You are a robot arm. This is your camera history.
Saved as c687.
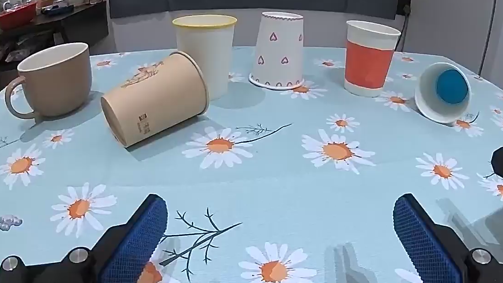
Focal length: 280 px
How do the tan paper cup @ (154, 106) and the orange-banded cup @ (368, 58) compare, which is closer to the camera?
Between the tan paper cup @ (154, 106) and the orange-banded cup @ (368, 58), the one closer to the camera is the tan paper cup.
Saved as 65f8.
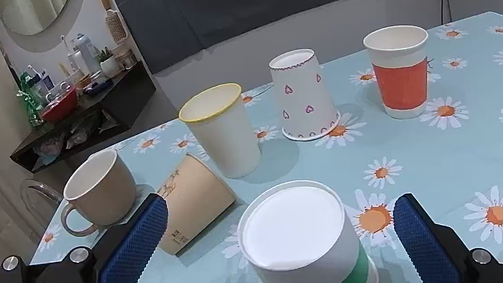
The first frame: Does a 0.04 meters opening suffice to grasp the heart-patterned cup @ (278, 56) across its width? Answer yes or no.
No
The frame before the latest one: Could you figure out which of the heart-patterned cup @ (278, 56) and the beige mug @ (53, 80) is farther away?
Of the heart-patterned cup @ (278, 56) and the beige mug @ (53, 80), the one sitting further away is the heart-patterned cup.
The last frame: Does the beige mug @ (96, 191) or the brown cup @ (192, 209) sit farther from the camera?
Measured from the camera, the farther of the beige mug @ (96, 191) and the brown cup @ (192, 209) is the beige mug.
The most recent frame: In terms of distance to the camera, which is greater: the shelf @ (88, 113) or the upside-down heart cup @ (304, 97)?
Between the upside-down heart cup @ (304, 97) and the shelf @ (88, 113), the one that lies farther from the camera is the shelf.
